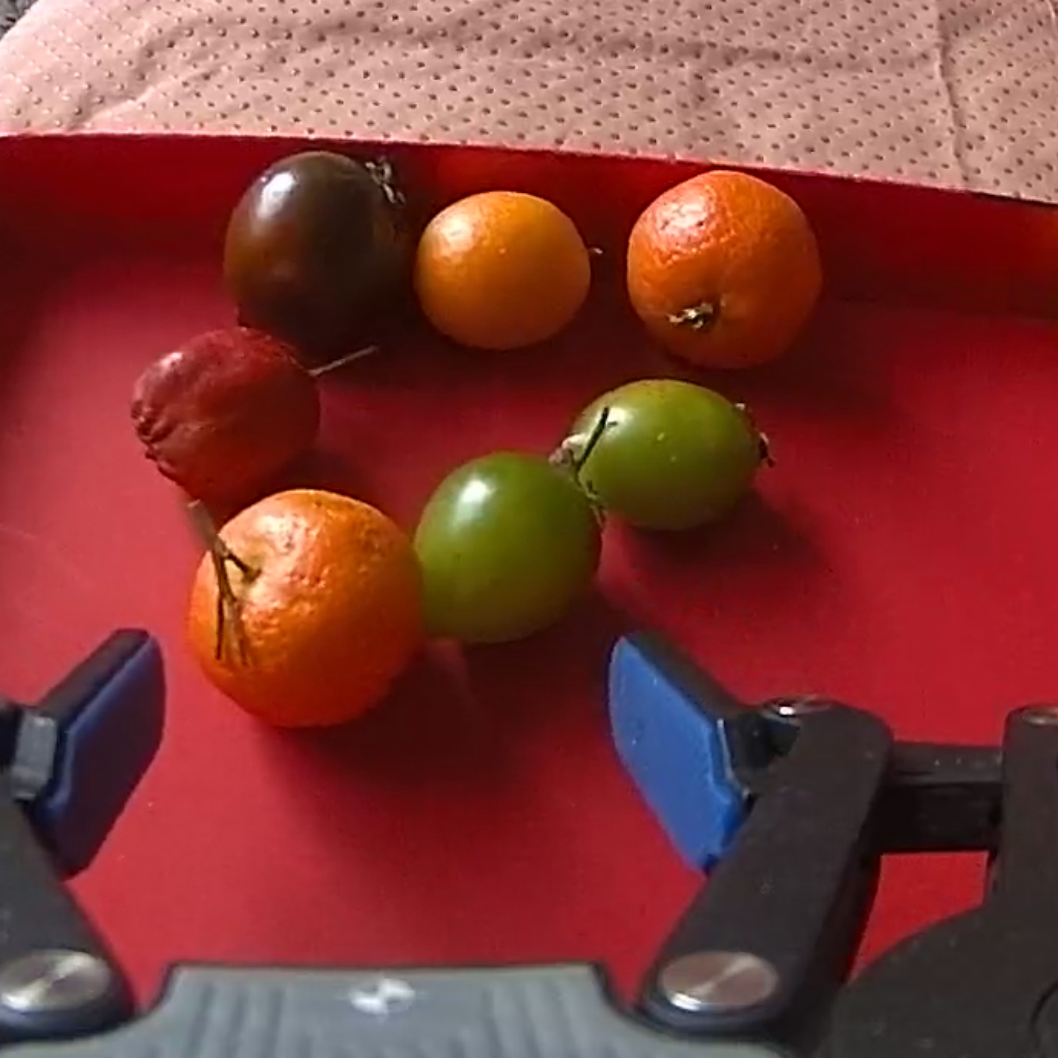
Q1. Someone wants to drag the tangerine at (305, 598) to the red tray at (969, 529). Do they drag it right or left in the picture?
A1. right

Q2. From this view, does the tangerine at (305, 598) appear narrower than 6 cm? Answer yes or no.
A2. Yes

